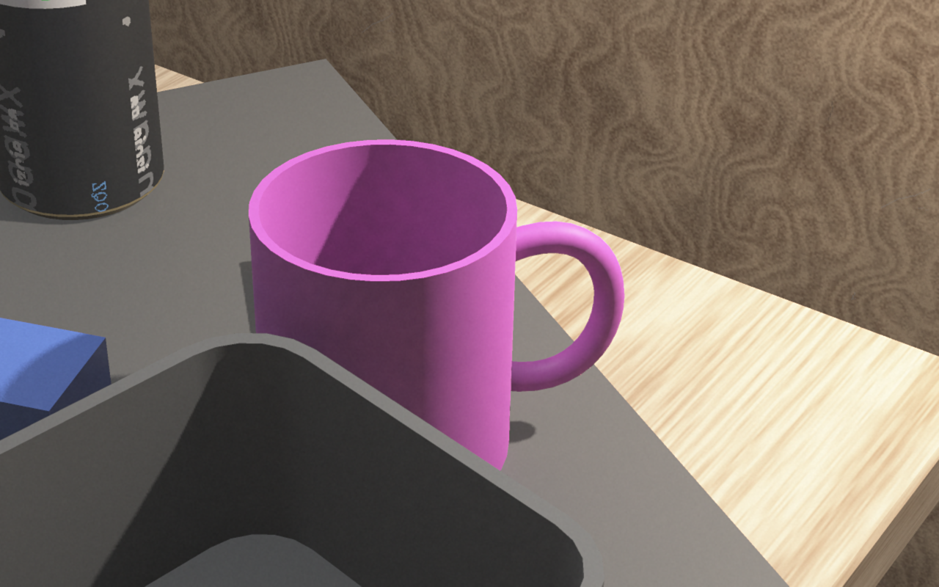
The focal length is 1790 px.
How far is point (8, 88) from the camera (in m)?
0.669
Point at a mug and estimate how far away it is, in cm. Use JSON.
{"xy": [422, 316], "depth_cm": 51.8}
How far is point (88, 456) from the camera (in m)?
0.490
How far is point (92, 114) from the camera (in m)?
0.674
